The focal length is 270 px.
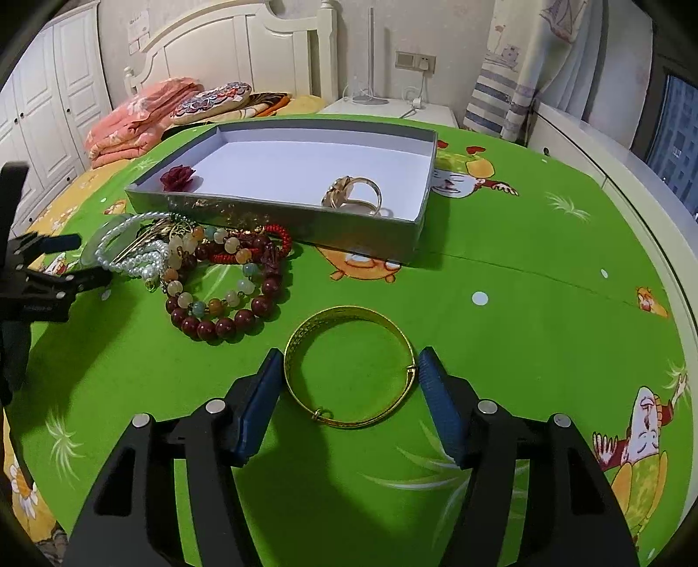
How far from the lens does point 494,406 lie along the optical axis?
70mm

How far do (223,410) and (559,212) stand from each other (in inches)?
12.22

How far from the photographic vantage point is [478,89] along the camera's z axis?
0.67 meters

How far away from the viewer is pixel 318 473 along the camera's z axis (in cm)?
9.3

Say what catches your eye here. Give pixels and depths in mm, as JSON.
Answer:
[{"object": "green cover", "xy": [545, 244], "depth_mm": 176}, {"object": "grey box", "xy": [279, 214], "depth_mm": 161}]

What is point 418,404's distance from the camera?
111mm

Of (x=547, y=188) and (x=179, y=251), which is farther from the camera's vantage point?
(x=547, y=188)

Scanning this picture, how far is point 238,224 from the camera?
181mm

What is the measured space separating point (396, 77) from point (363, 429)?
1319 millimetres

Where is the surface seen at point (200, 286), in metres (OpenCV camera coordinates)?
(-0.098, -0.001, 0.156)

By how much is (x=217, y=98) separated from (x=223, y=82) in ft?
1.59

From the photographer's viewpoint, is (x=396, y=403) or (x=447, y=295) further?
(x=447, y=295)

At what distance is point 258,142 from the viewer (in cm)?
29.6

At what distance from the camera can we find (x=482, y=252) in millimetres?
169

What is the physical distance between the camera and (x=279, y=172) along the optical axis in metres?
0.24

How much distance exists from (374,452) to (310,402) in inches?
1.44

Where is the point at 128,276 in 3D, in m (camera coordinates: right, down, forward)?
(-0.184, -0.010, 0.165)

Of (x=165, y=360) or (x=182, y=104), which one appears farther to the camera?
(x=182, y=104)
